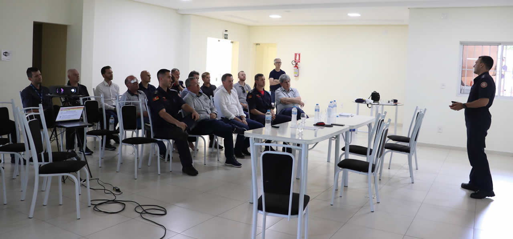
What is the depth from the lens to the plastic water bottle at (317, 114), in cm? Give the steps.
Edge pixels: (317, 103), (316, 122)
True size across the line of sight: about 23.4 cm
Apparent size = sqrt((317 - 316)^2 + (122 - 103)^2) = 19 px
Focal length: about 410 px
Depth = focal length * true size / apparent size = 410 * 23.4 / 19 = 504.9 cm
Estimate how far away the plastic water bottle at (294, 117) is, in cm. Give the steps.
Edge pixels: (294, 106), (294, 126)
True size across the line of sight: about 21.6 cm
Apparent size = 126 - 106 = 20 px
Depth = focal length * true size / apparent size = 410 * 21.6 / 20 = 442.8 cm
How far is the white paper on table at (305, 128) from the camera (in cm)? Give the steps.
Edge pixels: (290, 127), (319, 128)
True size across the line of sight: about 31.1 cm
Apparent size = sqrt((319 - 290)^2 + (128 - 127)^2) = 29 px
Depth = focal length * true size / apparent size = 410 * 31.1 / 29 = 439.7 cm
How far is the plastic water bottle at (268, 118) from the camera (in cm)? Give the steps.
Edge pixels: (268, 110), (268, 128)
True size across the line of sight: about 21.8 cm
Apparent size = 128 - 110 = 18 px
Depth = focal length * true size / apparent size = 410 * 21.8 / 18 = 496.6 cm
